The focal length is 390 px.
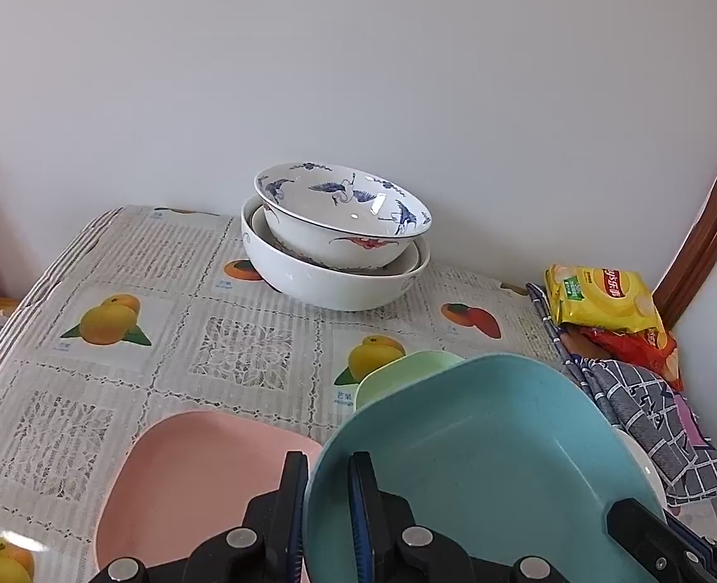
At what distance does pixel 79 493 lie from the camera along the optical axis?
17.0cm

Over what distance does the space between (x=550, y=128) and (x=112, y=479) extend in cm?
61.3

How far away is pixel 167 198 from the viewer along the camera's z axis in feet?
1.518

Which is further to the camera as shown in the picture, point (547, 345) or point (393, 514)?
point (547, 345)

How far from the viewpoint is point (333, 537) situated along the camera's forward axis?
9.9cm

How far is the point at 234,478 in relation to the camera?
8.30 inches

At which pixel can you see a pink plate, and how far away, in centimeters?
(189, 513), 18.4 centimeters

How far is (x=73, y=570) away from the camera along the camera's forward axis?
13.0cm

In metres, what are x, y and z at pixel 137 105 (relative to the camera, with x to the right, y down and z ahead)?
(-0.265, -0.252, 0.390)

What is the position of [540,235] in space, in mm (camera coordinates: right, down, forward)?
(280, -97, 549)

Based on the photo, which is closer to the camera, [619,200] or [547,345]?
[547,345]

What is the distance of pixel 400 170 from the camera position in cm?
48.3

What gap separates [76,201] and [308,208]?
1.120 feet

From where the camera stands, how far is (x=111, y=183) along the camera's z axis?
1.430 ft

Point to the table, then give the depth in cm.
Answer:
(233, 344), 31.1 cm

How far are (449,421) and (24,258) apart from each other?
0.673m

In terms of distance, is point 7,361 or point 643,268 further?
point 643,268

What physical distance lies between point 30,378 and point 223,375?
16.7 cm

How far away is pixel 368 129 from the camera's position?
451 mm
